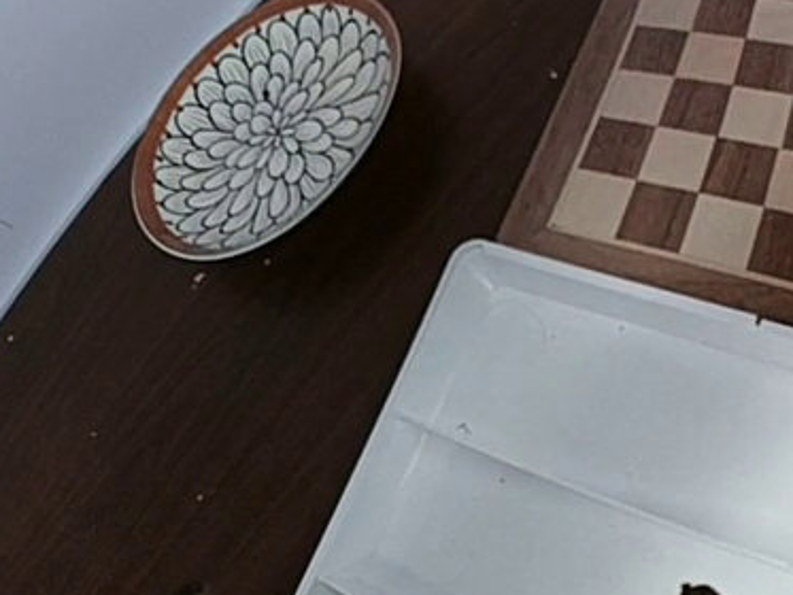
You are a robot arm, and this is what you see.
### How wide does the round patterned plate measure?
0.203m.

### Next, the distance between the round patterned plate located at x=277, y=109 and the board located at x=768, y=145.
0.312m.

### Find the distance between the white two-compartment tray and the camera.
0.292m.

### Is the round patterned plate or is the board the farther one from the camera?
The round patterned plate.

